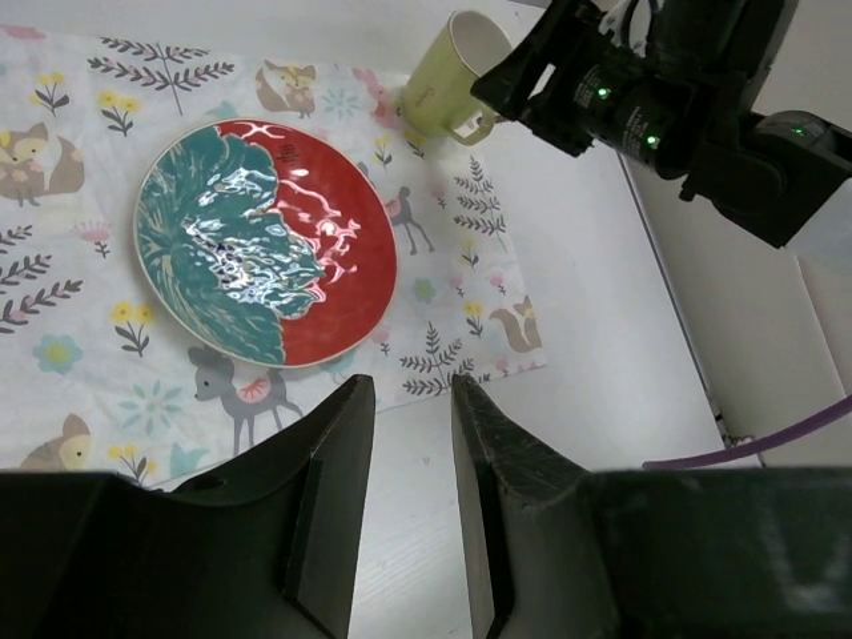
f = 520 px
the plate @ (264, 233) span across ... 21.0 centimetres
the plate @ (264, 233) distance to camera ... 43.5 centimetres
depth of the pale green mug @ (471, 45) ... 51.3 centimetres
